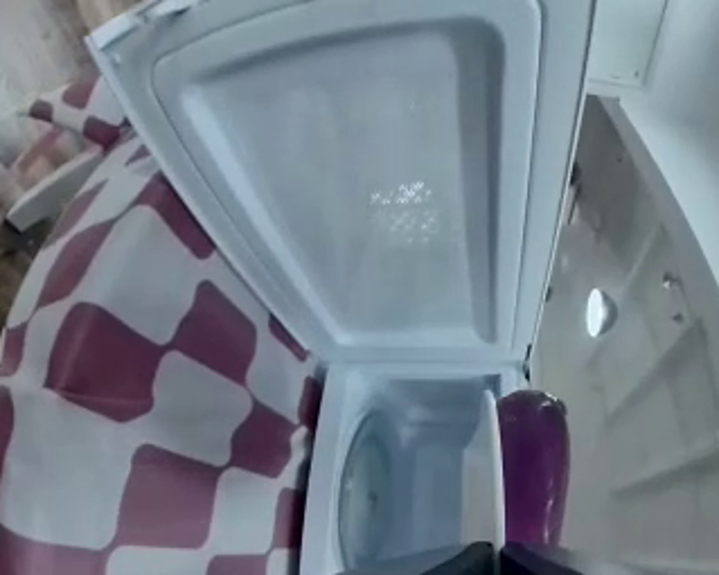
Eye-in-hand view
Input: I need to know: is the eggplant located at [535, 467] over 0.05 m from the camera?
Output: yes
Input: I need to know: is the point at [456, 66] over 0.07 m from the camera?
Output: yes
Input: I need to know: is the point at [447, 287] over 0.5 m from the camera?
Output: no
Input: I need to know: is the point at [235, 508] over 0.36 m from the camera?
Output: no
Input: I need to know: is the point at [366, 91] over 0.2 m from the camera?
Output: no
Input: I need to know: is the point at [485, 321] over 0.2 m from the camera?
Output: yes
